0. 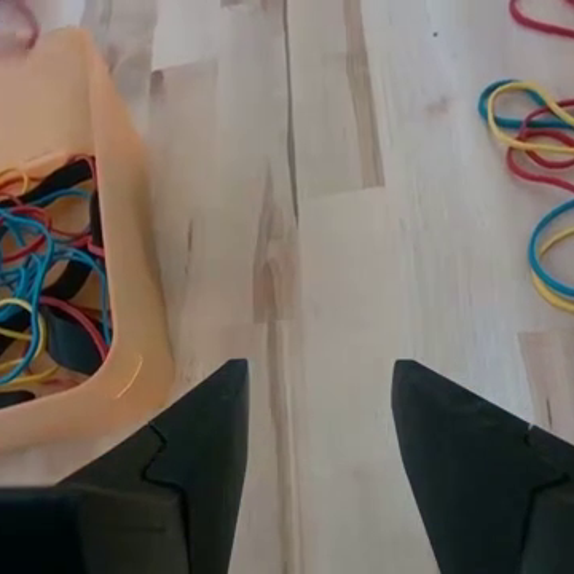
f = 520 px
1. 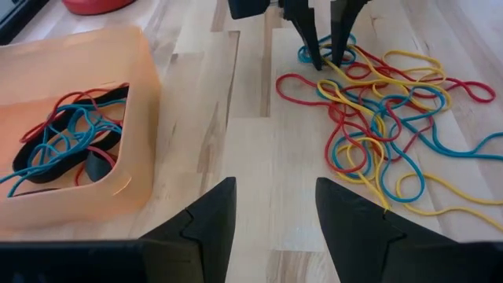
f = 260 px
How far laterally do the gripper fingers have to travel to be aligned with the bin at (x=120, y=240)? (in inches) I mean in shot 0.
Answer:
left 2.9 inches
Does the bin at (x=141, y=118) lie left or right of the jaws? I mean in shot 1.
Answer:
left
